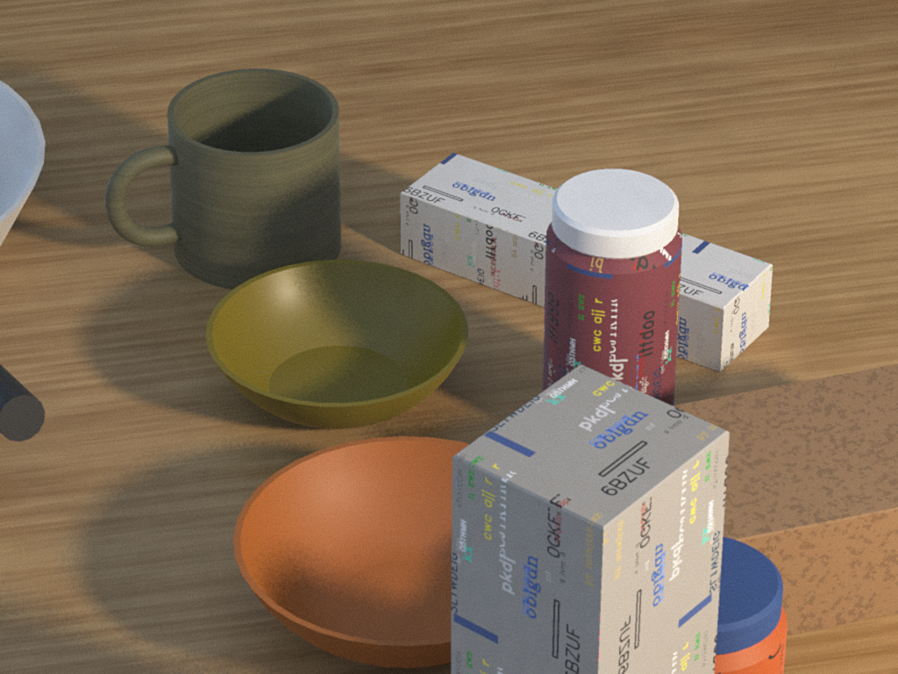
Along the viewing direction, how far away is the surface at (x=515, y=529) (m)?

1.2 meters.

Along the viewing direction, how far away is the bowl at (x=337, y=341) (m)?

1.6 meters.

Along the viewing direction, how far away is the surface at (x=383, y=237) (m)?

1.7 meters.

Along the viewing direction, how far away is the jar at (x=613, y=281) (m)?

1.5 meters.

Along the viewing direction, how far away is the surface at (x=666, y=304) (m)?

1.5 meters.

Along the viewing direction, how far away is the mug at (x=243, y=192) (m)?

1.6 meters.

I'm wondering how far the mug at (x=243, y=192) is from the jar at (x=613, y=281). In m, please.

0.2 meters.

